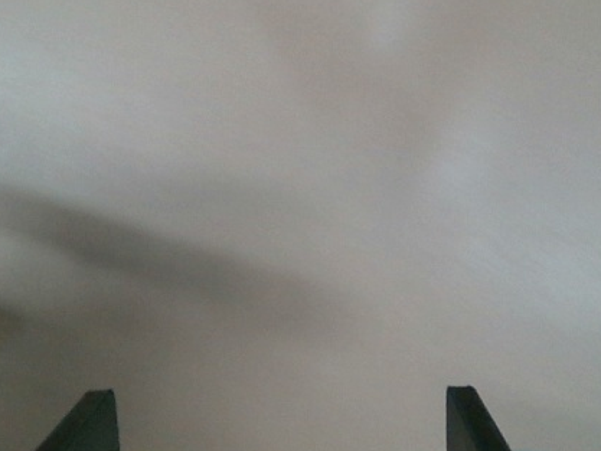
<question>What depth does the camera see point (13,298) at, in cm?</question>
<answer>Approximately 40.2 cm.</answer>
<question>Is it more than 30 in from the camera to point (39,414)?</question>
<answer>No.</answer>
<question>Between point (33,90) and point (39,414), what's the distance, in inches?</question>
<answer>Just about 9.0 in.</answer>
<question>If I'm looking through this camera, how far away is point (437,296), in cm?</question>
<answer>About 37.8 cm from the camera.</answer>
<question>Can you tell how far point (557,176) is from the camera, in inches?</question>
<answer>About 14.5 in.</answer>
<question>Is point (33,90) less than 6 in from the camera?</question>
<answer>No.</answer>
